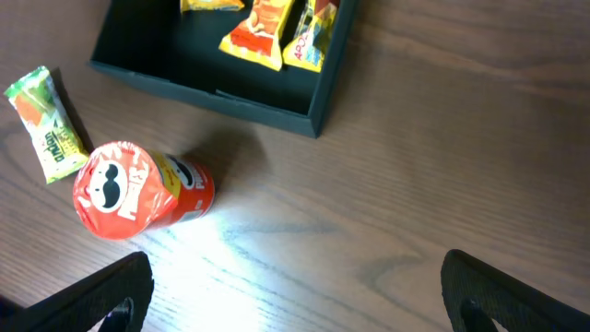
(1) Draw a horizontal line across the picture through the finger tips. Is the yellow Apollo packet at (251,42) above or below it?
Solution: above
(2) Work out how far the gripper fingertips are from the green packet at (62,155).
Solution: about 33.0 cm
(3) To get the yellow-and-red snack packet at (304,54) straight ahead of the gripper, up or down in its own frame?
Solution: up
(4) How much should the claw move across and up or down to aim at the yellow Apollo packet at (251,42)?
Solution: 4.1 cm left, then 5.9 cm up
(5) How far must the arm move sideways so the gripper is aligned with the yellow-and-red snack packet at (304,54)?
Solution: 1.0 cm right
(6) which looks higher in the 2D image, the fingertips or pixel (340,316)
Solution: the fingertips
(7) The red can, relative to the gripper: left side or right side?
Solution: left
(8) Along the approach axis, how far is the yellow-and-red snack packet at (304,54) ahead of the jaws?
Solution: about 22.3 cm
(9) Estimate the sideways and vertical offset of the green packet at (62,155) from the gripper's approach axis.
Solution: 24.5 cm left, then 5.0 cm down
